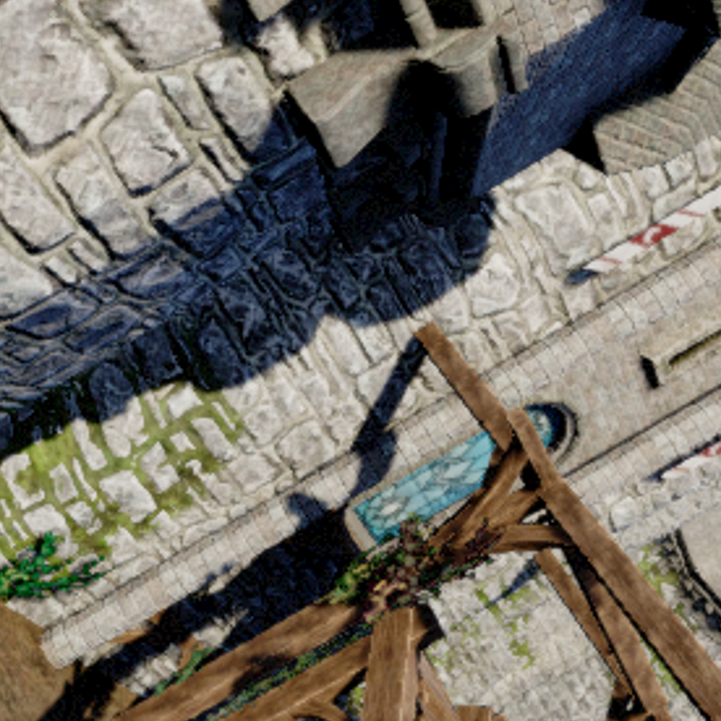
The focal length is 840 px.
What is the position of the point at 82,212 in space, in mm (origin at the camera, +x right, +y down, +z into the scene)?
(-2013, -1067, 5727)

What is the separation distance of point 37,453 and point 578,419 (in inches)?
340

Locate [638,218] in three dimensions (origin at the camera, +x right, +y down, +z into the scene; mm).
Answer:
(3970, -2138, 12723)

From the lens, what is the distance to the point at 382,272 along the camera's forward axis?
12318mm

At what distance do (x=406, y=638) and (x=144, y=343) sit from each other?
5.49 meters

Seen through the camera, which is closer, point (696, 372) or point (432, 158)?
point (432, 158)

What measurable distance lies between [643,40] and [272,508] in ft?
27.9

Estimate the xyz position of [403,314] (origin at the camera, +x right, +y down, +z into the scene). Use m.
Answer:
(0.55, -0.71, 12.35)

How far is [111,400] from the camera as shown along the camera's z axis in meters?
12.3

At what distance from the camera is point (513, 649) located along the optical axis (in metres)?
38.3

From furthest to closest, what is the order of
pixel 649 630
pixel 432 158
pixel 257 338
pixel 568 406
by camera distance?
pixel 568 406, pixel 257 338, pixel 649 630, pixel 432 158

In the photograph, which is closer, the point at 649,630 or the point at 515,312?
the point at 649,630

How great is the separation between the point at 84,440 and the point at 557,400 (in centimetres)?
744

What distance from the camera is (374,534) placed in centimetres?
1473

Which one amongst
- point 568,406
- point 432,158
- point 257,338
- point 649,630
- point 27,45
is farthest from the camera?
point 568,406

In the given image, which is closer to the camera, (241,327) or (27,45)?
(27,45)

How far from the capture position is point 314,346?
12260 mm

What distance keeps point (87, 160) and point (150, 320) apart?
280 centimetres

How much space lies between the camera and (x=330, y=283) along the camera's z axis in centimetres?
1234

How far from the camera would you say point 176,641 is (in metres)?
14.0

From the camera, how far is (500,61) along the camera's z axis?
5520mm

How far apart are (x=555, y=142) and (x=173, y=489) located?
7.49 metres

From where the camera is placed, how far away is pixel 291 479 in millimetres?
13224
